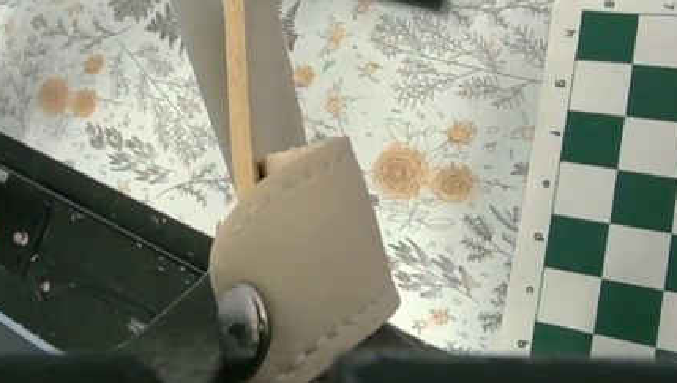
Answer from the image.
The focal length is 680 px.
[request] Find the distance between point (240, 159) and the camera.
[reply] 10.0 cm
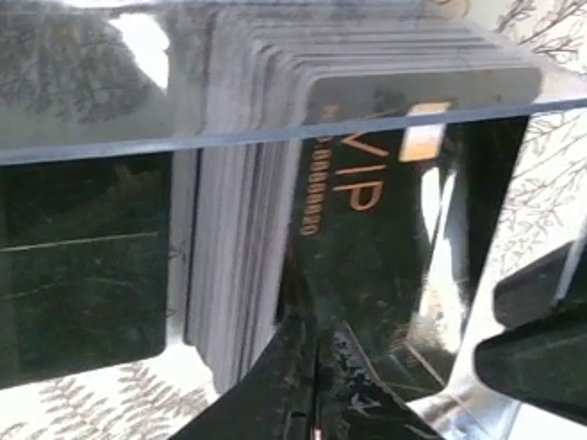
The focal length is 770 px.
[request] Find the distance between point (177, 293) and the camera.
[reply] 19.1 cm
